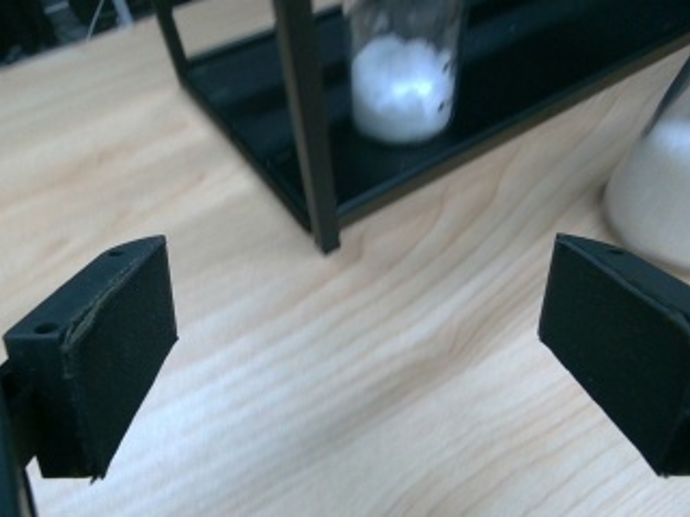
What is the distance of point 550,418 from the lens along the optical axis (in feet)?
0.58

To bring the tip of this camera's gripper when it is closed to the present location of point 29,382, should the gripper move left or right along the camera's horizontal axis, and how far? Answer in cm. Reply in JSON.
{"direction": "left", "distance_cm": 5.1}

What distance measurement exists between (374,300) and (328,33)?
9.64 inches

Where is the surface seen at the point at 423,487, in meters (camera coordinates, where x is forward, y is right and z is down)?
(0.162, 0.027, 0.079)

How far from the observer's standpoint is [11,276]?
0.780ft

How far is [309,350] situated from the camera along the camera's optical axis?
200 millimetres

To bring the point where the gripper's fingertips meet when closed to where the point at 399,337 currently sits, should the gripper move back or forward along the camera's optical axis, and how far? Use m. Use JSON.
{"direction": "forward", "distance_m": 0.089}

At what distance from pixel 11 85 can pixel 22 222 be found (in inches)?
7.43

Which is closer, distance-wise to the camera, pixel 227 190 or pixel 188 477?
pixel 188 477

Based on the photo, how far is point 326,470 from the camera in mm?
168

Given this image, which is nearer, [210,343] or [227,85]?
[210,343]

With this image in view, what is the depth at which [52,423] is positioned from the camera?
69mm

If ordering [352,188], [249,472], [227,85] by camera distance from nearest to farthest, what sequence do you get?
[249,472] < [352,188] < [227,85]

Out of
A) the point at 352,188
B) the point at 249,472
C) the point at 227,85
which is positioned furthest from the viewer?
the point at 227,85

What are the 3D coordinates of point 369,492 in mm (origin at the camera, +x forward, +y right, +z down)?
(163, 8, 81)

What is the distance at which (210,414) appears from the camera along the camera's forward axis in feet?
0.61

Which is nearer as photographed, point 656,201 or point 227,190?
point 656,201

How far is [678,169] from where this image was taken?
0.636 ft

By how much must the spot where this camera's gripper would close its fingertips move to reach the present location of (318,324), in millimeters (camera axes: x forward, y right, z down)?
(96, -16, 27)

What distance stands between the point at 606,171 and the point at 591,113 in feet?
0.18

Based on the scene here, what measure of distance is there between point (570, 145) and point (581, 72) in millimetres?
67

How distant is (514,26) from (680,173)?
20.3cm

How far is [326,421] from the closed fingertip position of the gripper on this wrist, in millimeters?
92

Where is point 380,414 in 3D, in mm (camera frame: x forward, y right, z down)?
(180, 13, 60)

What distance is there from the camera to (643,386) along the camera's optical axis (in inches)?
3.08

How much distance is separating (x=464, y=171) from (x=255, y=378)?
0.15 metres

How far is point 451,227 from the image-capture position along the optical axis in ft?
0.77
